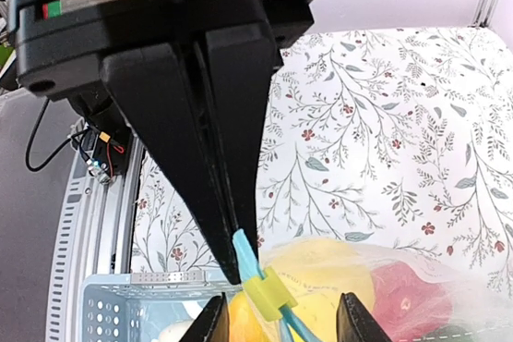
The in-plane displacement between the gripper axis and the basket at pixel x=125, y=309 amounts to 7.4in left and 9.0in down.
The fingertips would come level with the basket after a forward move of 5.6in.
